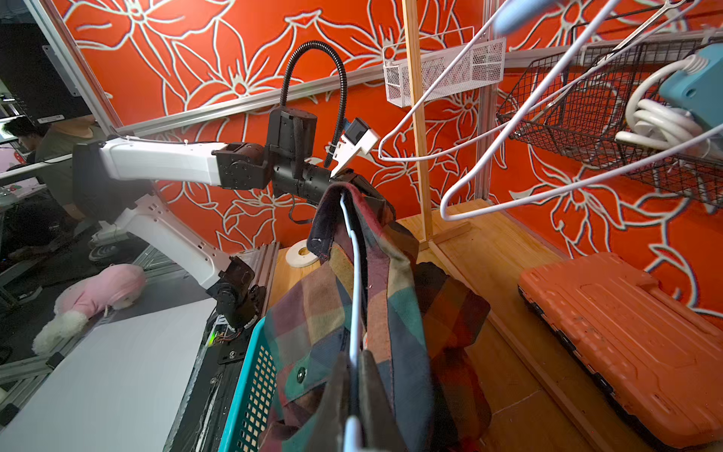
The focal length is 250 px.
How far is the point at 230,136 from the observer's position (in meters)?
0.714

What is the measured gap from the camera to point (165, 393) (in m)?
0.493

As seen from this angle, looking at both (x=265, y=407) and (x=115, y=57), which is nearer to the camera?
(x=265, y=407)

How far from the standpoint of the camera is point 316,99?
703mm

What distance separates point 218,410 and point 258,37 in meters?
0.756

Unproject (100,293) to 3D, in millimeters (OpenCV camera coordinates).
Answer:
(-700, 190, 699)

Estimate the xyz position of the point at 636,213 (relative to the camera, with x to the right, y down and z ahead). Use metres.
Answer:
(0.505, -0.011, 0.451)

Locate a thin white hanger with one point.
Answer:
(355, 281)

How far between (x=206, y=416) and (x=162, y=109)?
0.680 meters

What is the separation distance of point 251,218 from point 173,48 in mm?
454

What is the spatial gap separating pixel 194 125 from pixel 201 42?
190 mm

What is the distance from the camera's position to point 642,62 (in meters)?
0.374

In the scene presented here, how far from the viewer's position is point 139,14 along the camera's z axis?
1.902 ft

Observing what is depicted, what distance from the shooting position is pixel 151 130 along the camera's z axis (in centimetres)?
66.9

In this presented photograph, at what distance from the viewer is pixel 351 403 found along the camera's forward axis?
0.245ft

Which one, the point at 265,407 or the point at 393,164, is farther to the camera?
the point at 393,164

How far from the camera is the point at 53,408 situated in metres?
0.514

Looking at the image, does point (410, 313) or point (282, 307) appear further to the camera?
point (282, 307)
